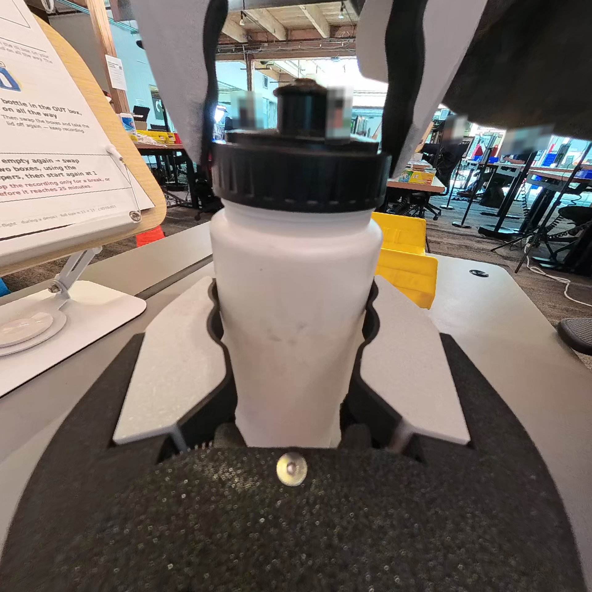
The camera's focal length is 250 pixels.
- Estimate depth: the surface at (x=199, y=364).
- 76 mm
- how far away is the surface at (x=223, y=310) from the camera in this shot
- 109 mm
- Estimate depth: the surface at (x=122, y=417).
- 62 mm
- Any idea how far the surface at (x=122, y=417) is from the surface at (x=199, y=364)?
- 22 mm
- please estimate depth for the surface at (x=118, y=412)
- 63 mm
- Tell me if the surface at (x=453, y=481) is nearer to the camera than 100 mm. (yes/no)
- Yes
